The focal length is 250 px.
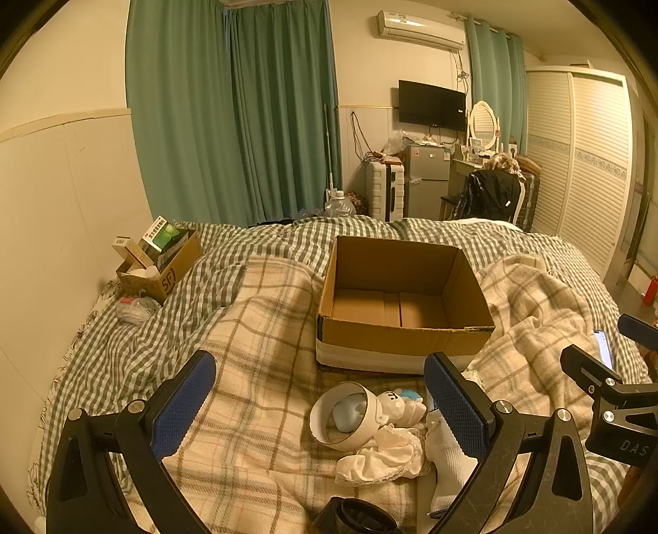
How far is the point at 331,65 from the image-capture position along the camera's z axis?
1684 millimetres

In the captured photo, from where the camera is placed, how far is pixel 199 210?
1268 mm

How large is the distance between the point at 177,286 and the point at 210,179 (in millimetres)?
1238

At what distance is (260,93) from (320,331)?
2.448m

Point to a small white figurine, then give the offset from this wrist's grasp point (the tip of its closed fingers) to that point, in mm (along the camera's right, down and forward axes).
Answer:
(405, 407), offset (99, 110, 121)

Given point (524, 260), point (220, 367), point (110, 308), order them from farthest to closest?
point (110, 308) → point (524, 260) → point (220, 367)

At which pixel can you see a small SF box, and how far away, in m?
(161,267), 0.509 m

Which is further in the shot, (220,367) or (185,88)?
(185,88)

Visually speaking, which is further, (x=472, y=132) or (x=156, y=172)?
(x=472, y=132)

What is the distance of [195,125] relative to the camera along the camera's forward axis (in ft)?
3.817

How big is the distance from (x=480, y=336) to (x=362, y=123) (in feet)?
7.716

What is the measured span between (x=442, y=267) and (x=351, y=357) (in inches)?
9.50

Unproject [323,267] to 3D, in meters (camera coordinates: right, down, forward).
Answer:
(0.009, -0.028, 0.511)

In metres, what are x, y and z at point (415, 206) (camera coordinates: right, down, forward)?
(0.850, -0.662, 2.055)

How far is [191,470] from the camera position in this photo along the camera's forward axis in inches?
6.42

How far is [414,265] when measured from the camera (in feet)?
1.369

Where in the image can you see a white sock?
(446, 460)

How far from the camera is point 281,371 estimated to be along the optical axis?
0.320m

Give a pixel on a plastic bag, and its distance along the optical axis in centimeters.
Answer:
[136,308], 46.0 centimeters

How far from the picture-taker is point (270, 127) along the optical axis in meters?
2.045

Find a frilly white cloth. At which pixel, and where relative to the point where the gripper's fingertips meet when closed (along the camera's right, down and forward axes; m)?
[383,456], offset (0.059, 0.128, 0.057)

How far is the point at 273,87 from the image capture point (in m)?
1.828
